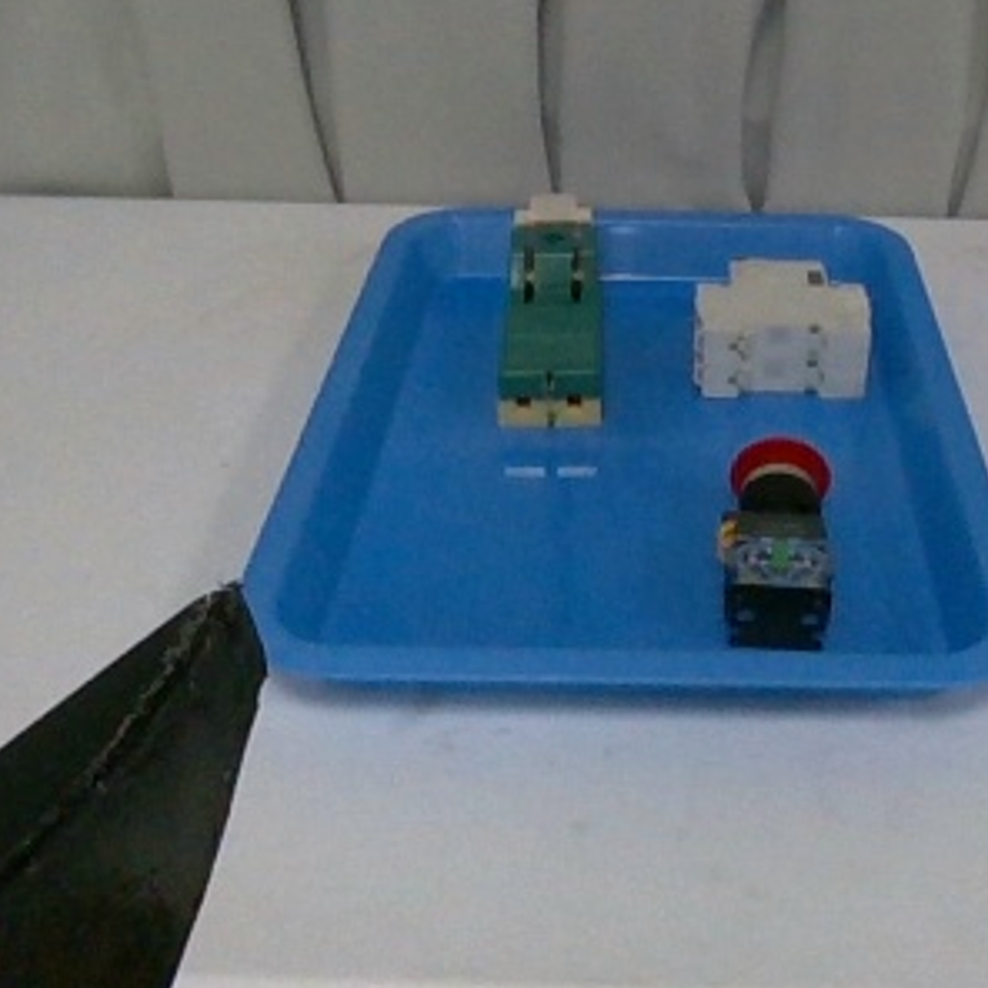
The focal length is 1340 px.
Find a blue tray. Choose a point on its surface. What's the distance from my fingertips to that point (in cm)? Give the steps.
Where the fingertips would meet: pixel (773, 607), depth ≈ 10.2 cm
Blue tray: pixel (438, 549), depth ≈ 50.9 cm
Ahead = object depth − fingertip depth = 50.9 − 10.2 = 40.7 cm
Right of the fingertips ≈ -9.2 cm
Down from the fingertips ≈ 6.4 cm
Distance = √(ahead² + right² + down²) = √(40.7² + (-9.2)² + 6.4²) = 42.2 cm
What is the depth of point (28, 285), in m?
0.678
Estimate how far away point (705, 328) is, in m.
0.577
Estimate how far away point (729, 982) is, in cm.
35.8
